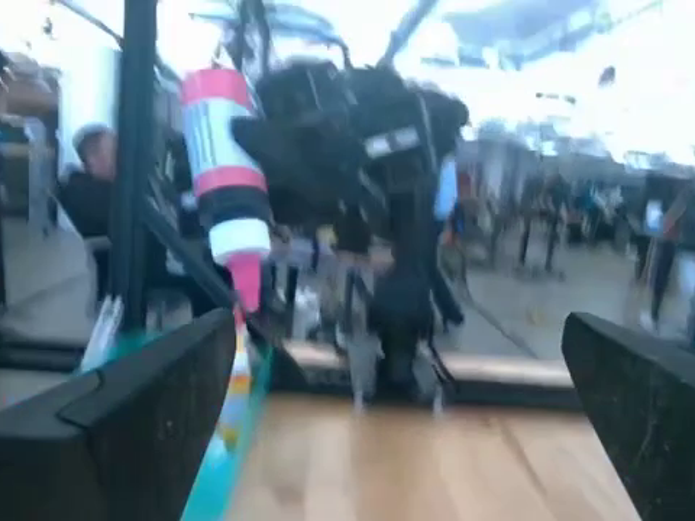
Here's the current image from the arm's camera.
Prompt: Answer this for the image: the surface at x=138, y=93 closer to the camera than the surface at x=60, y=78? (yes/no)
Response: yes

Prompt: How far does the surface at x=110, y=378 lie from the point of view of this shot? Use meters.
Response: 0.07 m

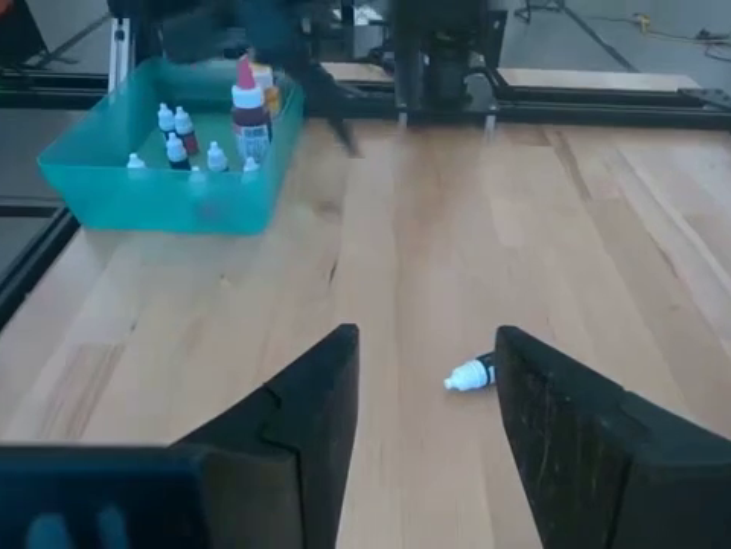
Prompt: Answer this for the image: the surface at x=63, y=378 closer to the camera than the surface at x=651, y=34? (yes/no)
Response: yes

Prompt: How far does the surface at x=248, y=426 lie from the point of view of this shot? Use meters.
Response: 0.06 m

